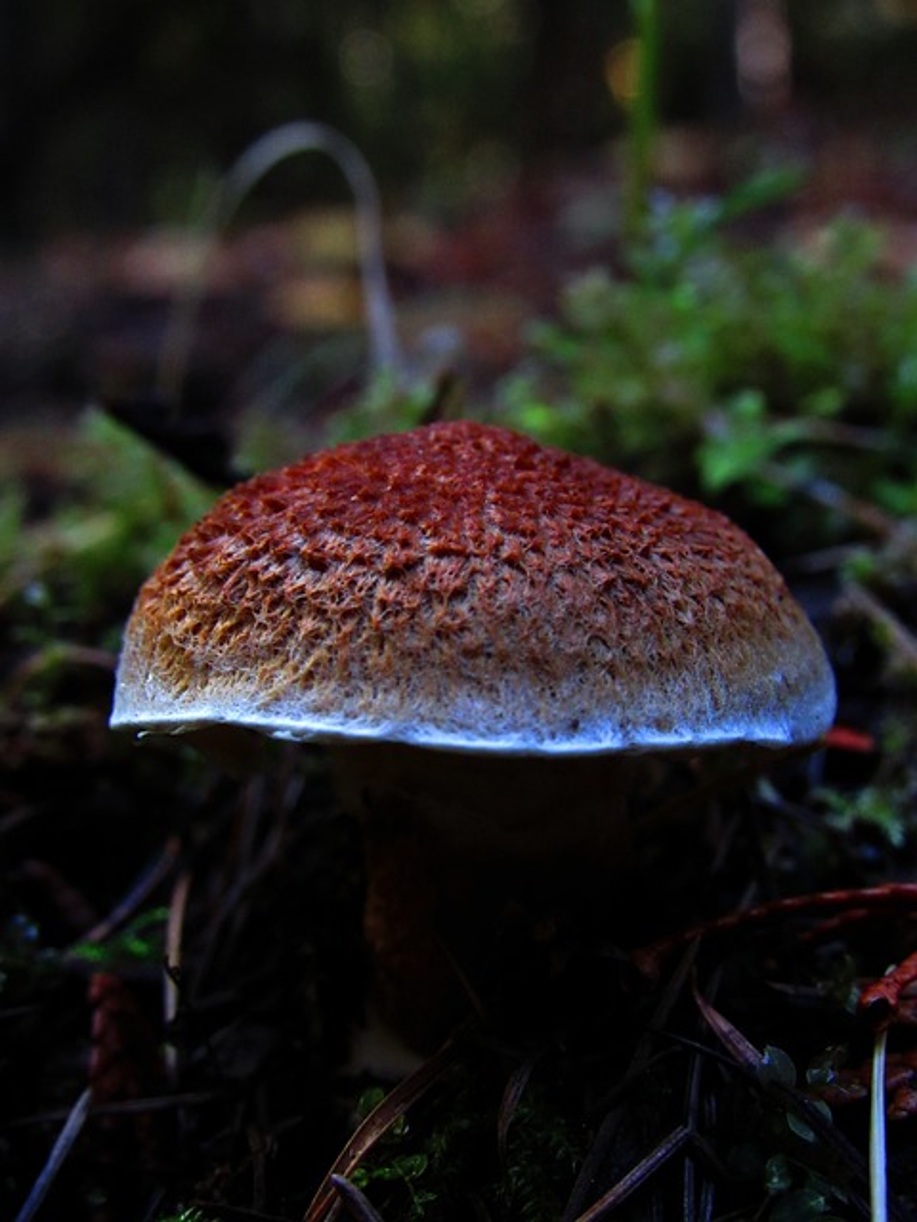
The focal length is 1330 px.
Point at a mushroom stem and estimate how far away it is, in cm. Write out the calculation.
Position in the image: (470, 865)
Edges: (375, 1007), (570, 758)
Size in pixels = sqrt((570 - 375)^2 + (1007 - 758)^2) = 316 px
Real size ≈ 3.6 cm
Distance = focal length * real size / size in pixels = 1330 * 3.6 / 316 = 15.2 cm
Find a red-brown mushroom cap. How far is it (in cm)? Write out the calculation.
Position in the image: (472, 611)
Edges: (140, 594), (810, 629)
Size in pixels = sqrt((810 - 140)^2 + (629 - 594)^2) = 671 px
Real size ≈ 6.6 cm
Distance = focal length * real size / size in pixels = 1330 * 6.6 / 671 = 13.1 cm
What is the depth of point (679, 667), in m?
0.128
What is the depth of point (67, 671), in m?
0.208
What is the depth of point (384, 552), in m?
0.130
